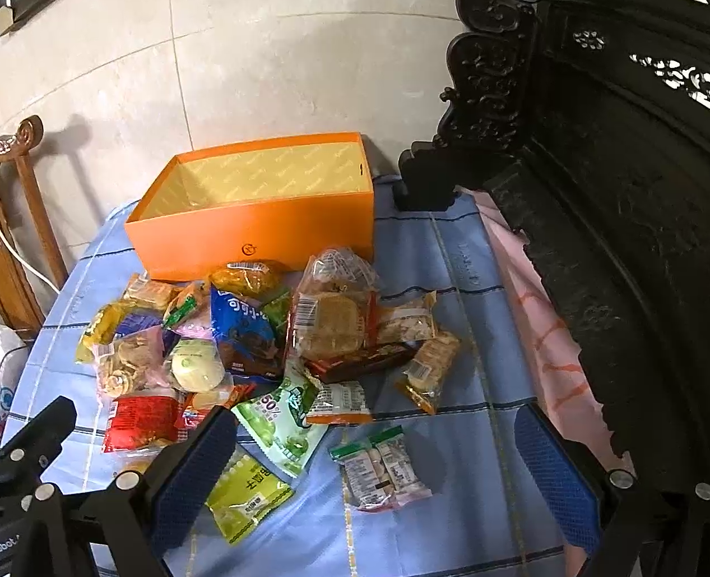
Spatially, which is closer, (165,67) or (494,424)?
(494,424)

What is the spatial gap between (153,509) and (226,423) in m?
0.039

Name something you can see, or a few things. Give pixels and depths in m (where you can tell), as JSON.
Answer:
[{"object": "green seed packet", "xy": [244, 491], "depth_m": 0.264}, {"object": "blue checked tablecloth", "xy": [432, 555], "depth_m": 0.228}, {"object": "white bun", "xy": [196, 367], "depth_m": 0.319}, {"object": "clear twin packet", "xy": [380, 469]}, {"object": "dark carved wooden bench", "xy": [655, 208], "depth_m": 0.239}, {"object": "empty orange box", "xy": [258, 225], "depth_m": 0.413}]

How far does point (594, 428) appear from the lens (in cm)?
29.8

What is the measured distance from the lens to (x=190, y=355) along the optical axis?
32.5 centimetres

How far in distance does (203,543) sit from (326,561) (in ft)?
0.382

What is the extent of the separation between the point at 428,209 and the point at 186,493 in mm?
572

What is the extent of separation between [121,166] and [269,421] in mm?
608

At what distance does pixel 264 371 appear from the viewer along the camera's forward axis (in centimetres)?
32.2

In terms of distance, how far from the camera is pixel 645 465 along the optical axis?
0.201 metres

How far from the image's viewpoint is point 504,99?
43.7 centimetres

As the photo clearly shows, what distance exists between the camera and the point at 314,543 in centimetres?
24.0

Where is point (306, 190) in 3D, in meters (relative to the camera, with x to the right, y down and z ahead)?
(-0.090, -0.179, 0.615)

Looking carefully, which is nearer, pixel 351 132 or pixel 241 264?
pixel 241 264

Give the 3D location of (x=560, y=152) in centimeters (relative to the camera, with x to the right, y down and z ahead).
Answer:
(28.2, -19.5, 39.5)

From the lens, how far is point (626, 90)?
238 millimetres

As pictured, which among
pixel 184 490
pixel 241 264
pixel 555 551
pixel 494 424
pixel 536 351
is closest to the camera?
pixel 184 490

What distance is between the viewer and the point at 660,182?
22.8 cm
